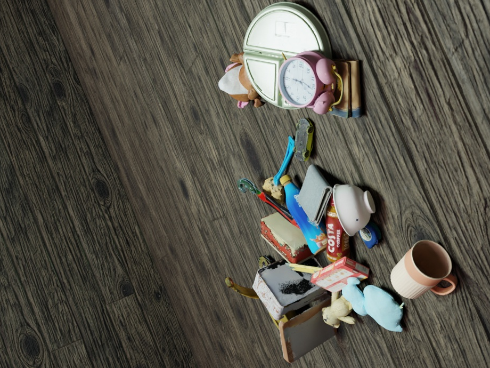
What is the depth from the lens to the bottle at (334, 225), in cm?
116.2
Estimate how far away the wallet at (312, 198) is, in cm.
116.4
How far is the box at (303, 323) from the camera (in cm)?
132.1
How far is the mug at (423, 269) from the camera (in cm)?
95.9
